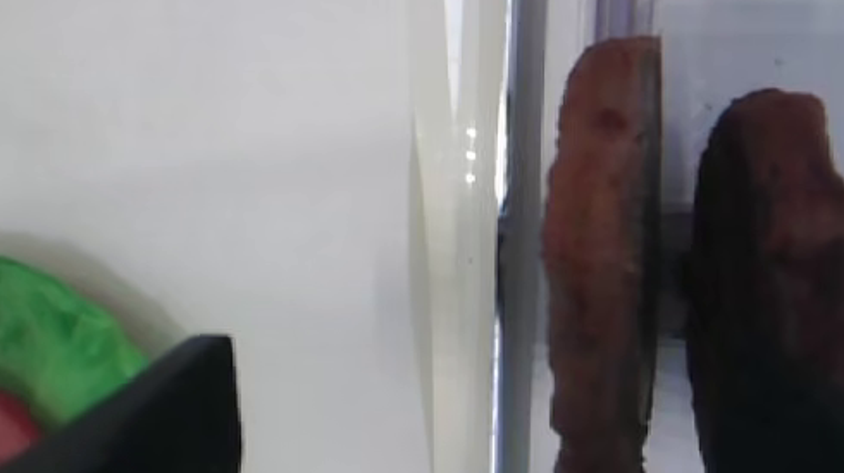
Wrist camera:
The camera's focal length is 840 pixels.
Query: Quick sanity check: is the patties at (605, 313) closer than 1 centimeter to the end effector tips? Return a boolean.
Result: false
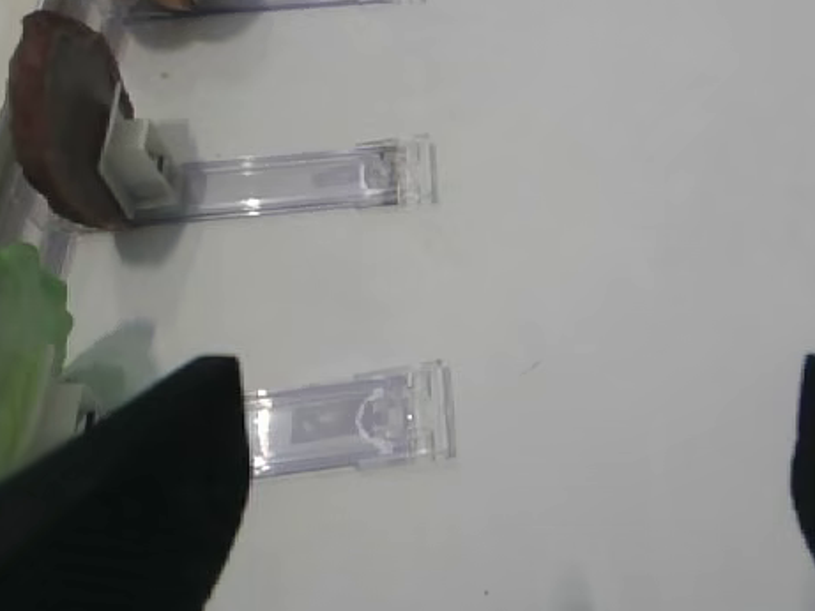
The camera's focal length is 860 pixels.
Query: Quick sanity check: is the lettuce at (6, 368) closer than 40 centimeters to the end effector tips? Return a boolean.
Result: true
